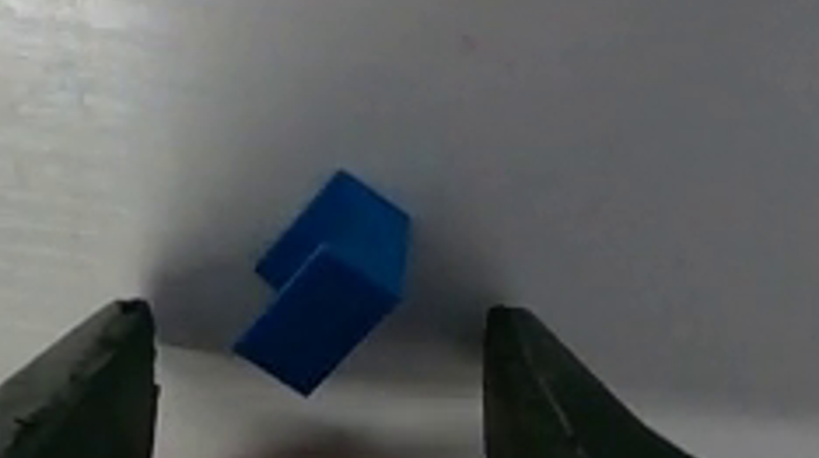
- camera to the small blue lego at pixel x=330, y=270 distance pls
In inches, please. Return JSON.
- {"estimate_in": 5.2}
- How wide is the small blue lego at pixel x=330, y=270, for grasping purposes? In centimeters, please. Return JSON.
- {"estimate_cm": 2.1}
